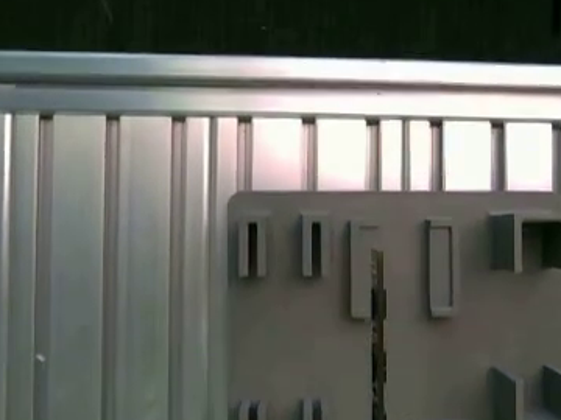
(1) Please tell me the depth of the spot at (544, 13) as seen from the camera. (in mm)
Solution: Roughly 1162 millimeters.
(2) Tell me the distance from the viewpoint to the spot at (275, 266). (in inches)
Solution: 14.5 inches, roughly.
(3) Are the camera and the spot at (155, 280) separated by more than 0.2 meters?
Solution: Yes.
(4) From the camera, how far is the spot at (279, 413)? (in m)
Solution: Its depth is about 0.368 meters.
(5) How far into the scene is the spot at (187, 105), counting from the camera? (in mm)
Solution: Estimated at 379 millimeters.
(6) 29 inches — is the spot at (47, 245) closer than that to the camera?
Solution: Yes.
